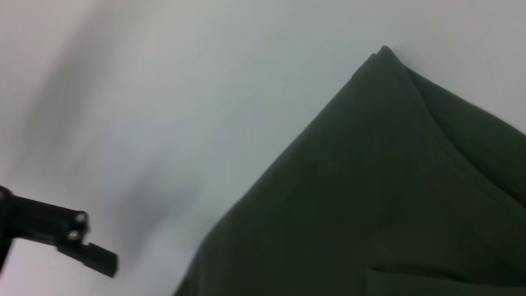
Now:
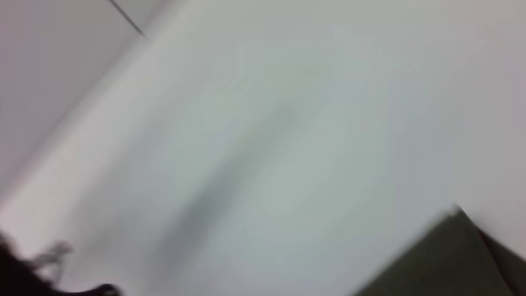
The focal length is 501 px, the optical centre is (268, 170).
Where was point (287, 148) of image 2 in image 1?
[187, 2]
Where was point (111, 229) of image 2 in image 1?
out of view
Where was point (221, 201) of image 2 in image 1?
[120, 74]
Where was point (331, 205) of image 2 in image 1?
[248, 67]
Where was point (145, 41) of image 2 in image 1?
out of view
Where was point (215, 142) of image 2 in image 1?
[96, 0]
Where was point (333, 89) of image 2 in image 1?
out of view
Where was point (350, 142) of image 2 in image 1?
out of view
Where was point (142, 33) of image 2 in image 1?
out of view
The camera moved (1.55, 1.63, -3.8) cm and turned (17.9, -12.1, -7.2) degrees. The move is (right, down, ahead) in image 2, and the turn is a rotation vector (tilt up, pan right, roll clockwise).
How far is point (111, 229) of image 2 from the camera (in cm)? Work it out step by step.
Same point in image 1: out of view, so can't triangulate
Depth by eye ≈ 52.5 cm
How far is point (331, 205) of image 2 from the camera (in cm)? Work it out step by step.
Same point in image 1: (248, 67)
Lens distortion: small
Corrected for the turn = (248, 67) rotated by (-17.9, 12.1, 7.2) degrees = (358, 230)
Parallax in x = 358 - 331 = 27 px
Pixels from centre = 358 - 268 = 90 px
Depth = (focal length × move right - pixels from centre × move ahead) / parallax = (501 × 1.55 - 90 × (-3.8)) / 27 = (776.55 - (-342)) / 27 = 1118.55 / 27 = 41.4 cm
